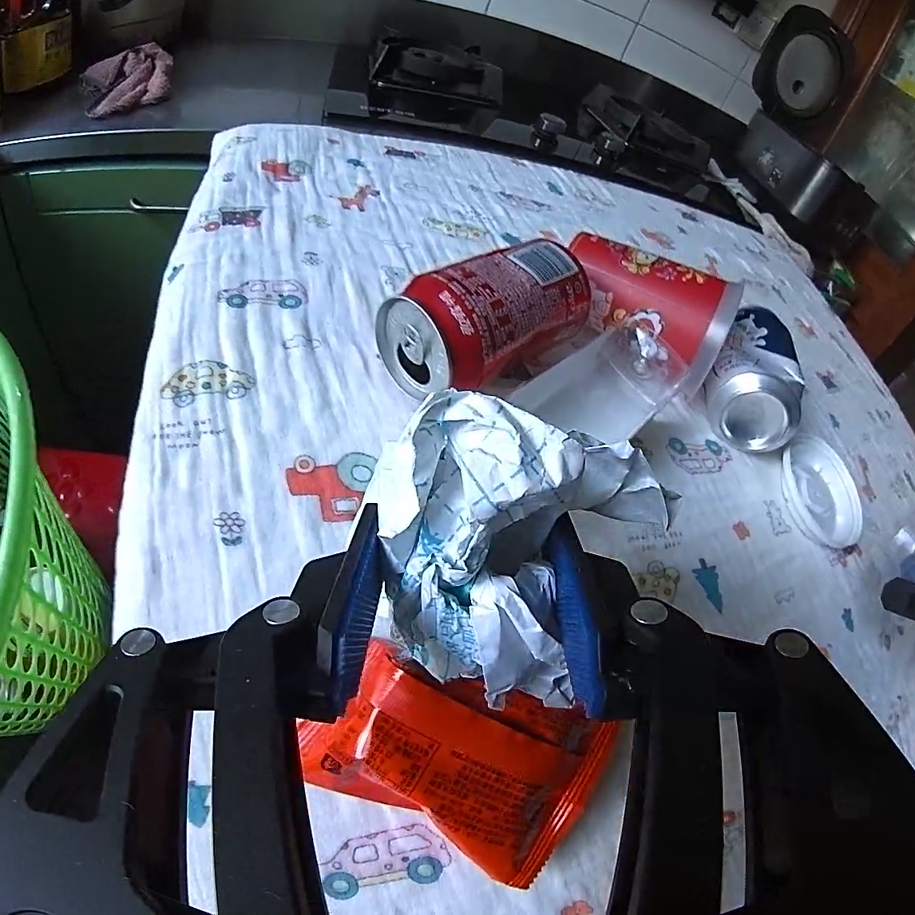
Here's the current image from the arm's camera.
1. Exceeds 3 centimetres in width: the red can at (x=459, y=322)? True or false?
True
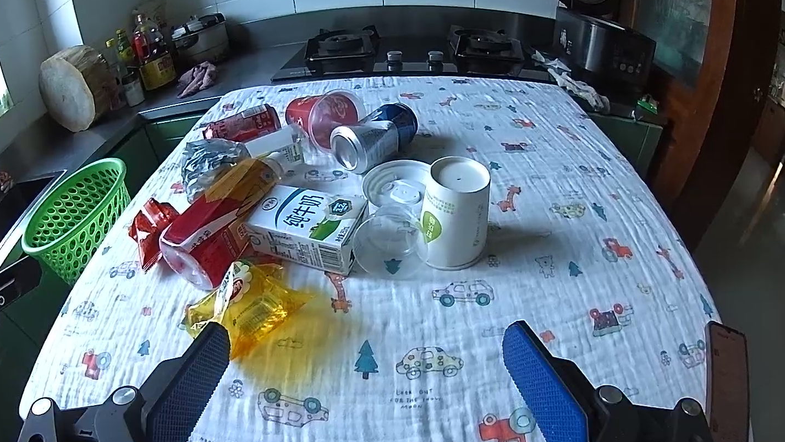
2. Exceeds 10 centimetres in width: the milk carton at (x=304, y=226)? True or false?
False
